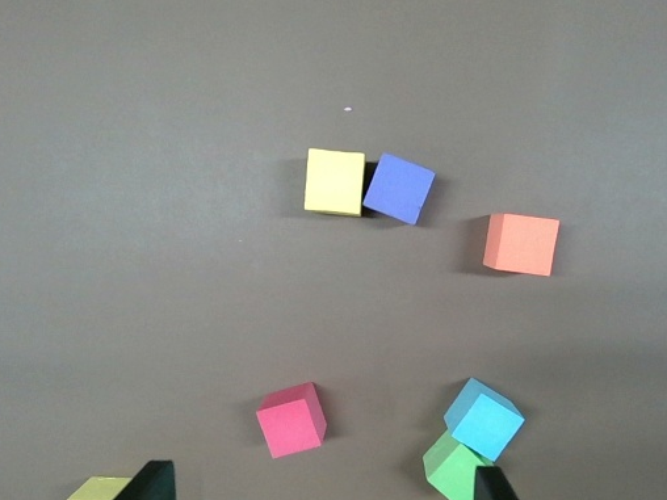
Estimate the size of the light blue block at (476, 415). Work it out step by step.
True size: about 7.7 cm
Edge pixels: (454, 400), (510, 439)
Apparent size = sqrt((510 - 454)^2 + (439 - 400)^2) = 68 px
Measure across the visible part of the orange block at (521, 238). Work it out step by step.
True size: about 6.1 cm
Edge pixels: (516, 272), (525, 215)
Apparent size = sqrt((525 - 516)^2 + (272 - 215)^2) = 58 px
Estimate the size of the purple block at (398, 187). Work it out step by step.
True size: about 5.8 cm
Edge pixels: (388, 214), (409, 162)
Apparent size = sqrt((409 - 388)^2 + (214 - 162)^2) = 56 px
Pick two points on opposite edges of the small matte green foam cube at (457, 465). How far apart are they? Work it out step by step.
True size: about 5.9 cm
Edge pixels: (440, 490), (470, 449)
Apparent size = sqrt((470 - 440)^2 + (490 - 449)^2) = 51 px
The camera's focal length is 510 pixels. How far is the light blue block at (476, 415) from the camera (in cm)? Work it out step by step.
Depth = focal length * true size / apparent size = 510 * 7.7 / 68 = 57.8 cm
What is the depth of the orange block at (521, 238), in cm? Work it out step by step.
Depth = focal length * true size / apparent size = 510 * 6.1 / 58 = 53.6 cm
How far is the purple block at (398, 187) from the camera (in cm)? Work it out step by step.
Depth = focal length * true size / apparent size = 510 * 5.8 / 56 = 52.8 cm
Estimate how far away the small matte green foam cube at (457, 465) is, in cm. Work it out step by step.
Depth = focal length * true size / apparent size = 510 * 5.9 / 51 = 59.0 cm
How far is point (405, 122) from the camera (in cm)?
58.4
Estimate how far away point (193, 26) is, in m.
0.576
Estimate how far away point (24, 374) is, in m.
0.640
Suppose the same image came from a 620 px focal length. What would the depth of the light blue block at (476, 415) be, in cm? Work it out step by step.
Depth = focal length * true size / apparent size = 620 * 7.7 / 68 = 70.2 cm
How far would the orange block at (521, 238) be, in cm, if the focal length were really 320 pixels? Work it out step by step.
Depth = focal length * true size / apparent size = 320 * 6.1 / 58 = 33.7 cm
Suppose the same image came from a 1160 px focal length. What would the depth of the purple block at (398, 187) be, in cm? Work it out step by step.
Depth = focal length * true size / apparent size = 1160 * 5.8 / 56 = 120.1 cm
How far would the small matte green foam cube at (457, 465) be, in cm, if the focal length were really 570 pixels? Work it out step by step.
Depth = focal length * true size / apparent size = 570 * 5.9 / 51 = 65.9 cm
